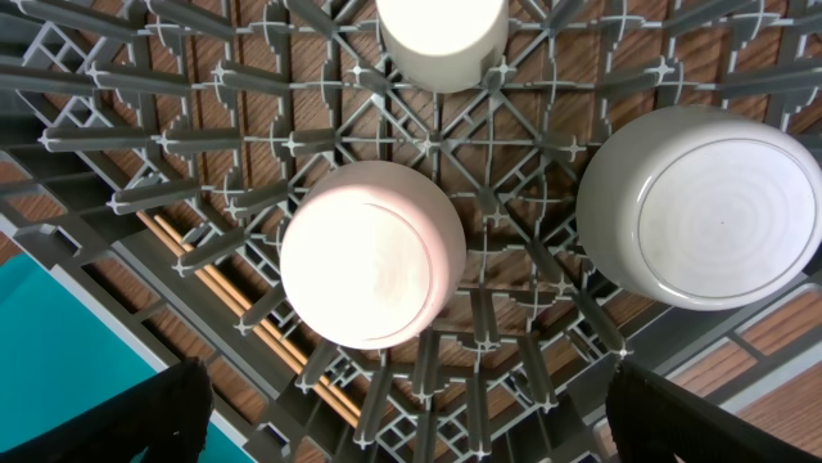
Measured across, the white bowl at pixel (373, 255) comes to 9.8 cm.
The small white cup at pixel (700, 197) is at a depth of 20.5 cm.
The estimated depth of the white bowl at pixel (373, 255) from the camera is 23.0 cm.
